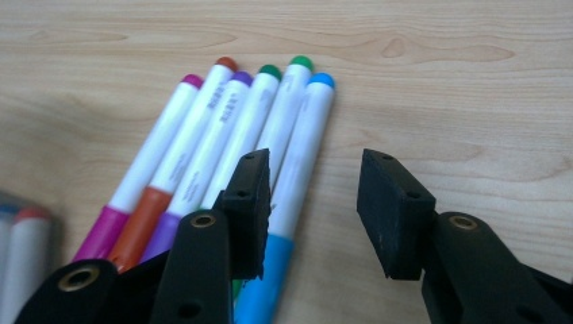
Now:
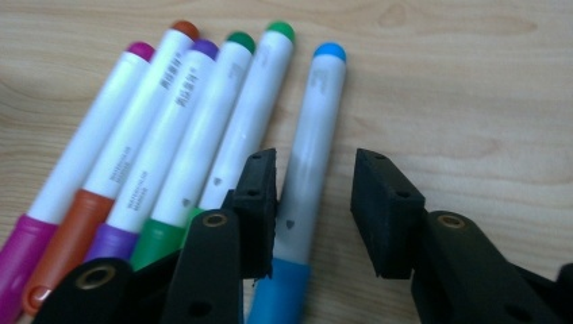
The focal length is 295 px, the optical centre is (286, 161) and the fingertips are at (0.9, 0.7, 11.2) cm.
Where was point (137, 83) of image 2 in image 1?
[190, 105]
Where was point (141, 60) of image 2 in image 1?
[193, 88]
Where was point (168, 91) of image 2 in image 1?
[214, 111]
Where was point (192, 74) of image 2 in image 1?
[233, 98]
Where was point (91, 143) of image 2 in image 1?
[155, 152]
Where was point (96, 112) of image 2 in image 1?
[159, 129]
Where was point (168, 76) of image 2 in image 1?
[214, 100]
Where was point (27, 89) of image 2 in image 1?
[104, 113]
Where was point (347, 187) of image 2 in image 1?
[354, 188]
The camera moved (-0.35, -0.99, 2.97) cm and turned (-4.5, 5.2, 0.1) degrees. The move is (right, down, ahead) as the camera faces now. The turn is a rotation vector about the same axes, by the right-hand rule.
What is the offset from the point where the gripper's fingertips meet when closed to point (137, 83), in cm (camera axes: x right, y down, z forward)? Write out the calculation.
In image 1: (190, 105)
Lens distortion: small
Without the rotation = (190, 105) rotated by (4.5, -5.2, -0.1) degrees = (157, 78)
Disparity in x = 157 − 137 = 20 px
Pixels from centre = 157 − 286 = -129 px
Depth = (focal length × move right − pixels from centre × move ahead) / disparity = (295 × (-0.35) − (-129) × 2.97) / 20 = (-103.25 − (-383.13)) / 20 = 279.88 / 20 = 14.0 cm
Right of the camera = (x − centre x) × depth / focal length = (137 − 286) × 14.0 / 295 = -7.1 cm
Down from the camera = (y − centre y) × depth / focal length = (83 − 161) × 14.0 / 295 = -3.7 cm
Offset = (right, down, depth) − fingertips = (-7.1, -3.7, 14.0) − (0.9, 0.7, 11.2) = (-8.0, -4.4, 2.8) cm
Is that point where the fingertips would close? no
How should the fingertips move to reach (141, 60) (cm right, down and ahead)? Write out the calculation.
In image 1: (193, 88)
Lens distortion: small
Without the rotation = (193, 88) rotated by (4.5, -5.2, -0.1) degrees = (160, 60)
Disparity in x = 160 − 141 = 19 px
Pixels from centre = 160 − 286 = -126 px
Depth = (focal length × move right − pixels from centre × move ahead) / disparity = (295 × (-0.35) − (-126) × 2.97) / 19 = (-103.25 − (-374.22)) / 19 = 270.97 / 19 = 14.3 cm
Right of the camera = (x − centre x) × depth / focal length = (141 − 286) × 14.3 / 295 = -7.0 cm
Down from the camera = (y − centre y) × depth / focal length = (60 − 161) × 14.3 / 295 = -4.9 cm
Offset = (right, down, depth) − fingertips = (-7.0, -4.9, 14.3) − (0.9, 0.7, 11.2) = (-7.9, -5.6, 3.1) cm
Is that point where the fingertips would close? no
